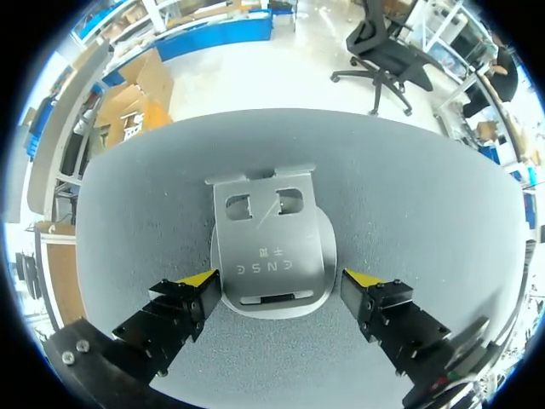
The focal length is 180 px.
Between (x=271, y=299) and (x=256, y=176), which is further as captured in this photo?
(x=256, y=176)

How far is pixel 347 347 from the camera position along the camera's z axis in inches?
4.28

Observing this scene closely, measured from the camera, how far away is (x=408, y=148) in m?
0.133

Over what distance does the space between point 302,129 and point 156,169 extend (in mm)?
129

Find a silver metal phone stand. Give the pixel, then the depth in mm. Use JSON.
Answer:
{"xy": [271, 247], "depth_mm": 100}

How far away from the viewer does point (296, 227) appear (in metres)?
0.102

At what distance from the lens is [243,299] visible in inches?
3.79

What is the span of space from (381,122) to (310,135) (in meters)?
0.077

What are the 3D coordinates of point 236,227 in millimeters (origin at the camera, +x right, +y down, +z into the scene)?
(-25, 10, 100)

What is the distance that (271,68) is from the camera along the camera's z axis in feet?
3.376

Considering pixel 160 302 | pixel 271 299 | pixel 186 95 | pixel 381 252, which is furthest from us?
pixel 186 95

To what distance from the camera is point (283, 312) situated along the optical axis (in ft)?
0.368

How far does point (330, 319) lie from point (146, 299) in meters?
0.156

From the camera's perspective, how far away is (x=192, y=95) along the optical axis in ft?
3.315

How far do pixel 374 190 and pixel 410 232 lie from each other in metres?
0.051

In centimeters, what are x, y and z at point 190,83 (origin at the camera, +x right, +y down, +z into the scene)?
(-71.6, -101.0, 102.2)

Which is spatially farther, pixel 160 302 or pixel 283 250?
pixel 283 250

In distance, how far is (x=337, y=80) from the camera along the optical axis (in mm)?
1005
